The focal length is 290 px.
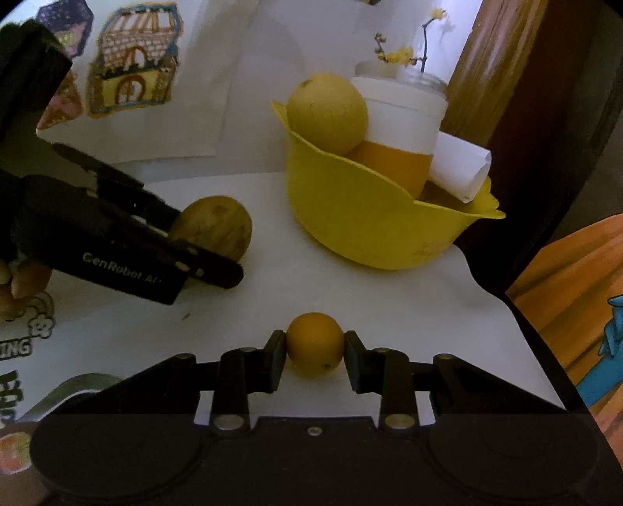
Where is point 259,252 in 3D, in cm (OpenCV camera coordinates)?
(-4.4, -1.3, 23.2)

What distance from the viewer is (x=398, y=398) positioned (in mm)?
66

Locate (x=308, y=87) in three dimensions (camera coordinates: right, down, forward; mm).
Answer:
(-4, -113, 157)

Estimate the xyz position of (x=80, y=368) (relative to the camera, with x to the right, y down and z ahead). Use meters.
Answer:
(-0.136, 0.058, 0.121)

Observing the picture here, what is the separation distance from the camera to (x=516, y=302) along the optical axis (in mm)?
451

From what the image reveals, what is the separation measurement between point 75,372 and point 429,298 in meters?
0.280

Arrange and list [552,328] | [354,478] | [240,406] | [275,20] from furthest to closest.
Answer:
[552,328]
[275,20]
[240,406]
[354,478]

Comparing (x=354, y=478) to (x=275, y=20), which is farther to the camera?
(x=275, y=20)

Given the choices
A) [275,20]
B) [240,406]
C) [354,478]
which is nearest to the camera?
[354,478]

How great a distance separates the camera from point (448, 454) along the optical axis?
0.043 m

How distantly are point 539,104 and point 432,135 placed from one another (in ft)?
0.798

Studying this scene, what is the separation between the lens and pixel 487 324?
0.248 metres

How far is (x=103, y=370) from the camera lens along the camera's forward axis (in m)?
0.127

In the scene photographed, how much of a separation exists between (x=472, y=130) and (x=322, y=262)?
223mm

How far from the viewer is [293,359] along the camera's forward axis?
0.136 m

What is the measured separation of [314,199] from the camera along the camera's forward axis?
0.211m

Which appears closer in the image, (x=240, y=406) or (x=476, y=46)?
(x=240, y=406)

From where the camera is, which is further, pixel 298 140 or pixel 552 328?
pixel 552 328

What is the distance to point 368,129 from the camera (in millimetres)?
184

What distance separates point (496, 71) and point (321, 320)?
0.310 m

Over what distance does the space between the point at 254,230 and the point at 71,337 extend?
17.3 centimetres

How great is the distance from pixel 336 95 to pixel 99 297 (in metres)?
0.202

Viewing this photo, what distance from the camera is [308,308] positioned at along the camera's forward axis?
0.680 feet
